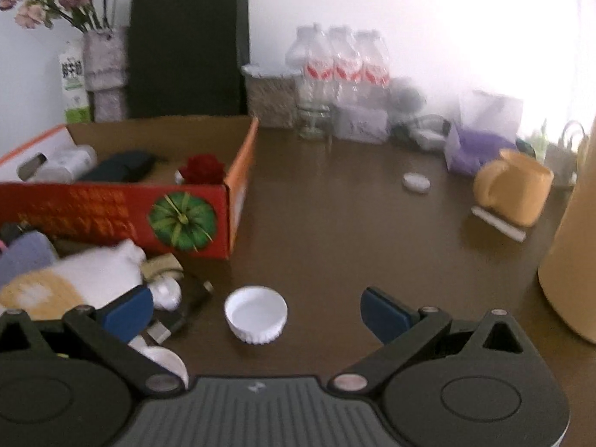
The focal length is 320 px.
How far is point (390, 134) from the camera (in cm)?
62.7
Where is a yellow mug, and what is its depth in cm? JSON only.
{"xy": [514, 184], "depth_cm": 32.2}
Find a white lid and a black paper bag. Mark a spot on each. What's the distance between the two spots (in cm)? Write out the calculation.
White lid: pixel (256, 312), depth ≈ 21.3 cm
Black paper bag: pixel (188, 33), depth ≈ 56.5 cm
Gap in the image plane ≈ 45.3 cm
Depth gap = 56.5 - 21.3 = 35.2 cm
Total distance = √(gap in the image plane² + depth gap²) = √(45.3² + 35.2²) = 57.4 cm
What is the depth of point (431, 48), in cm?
58.2
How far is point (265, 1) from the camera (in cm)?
60.3
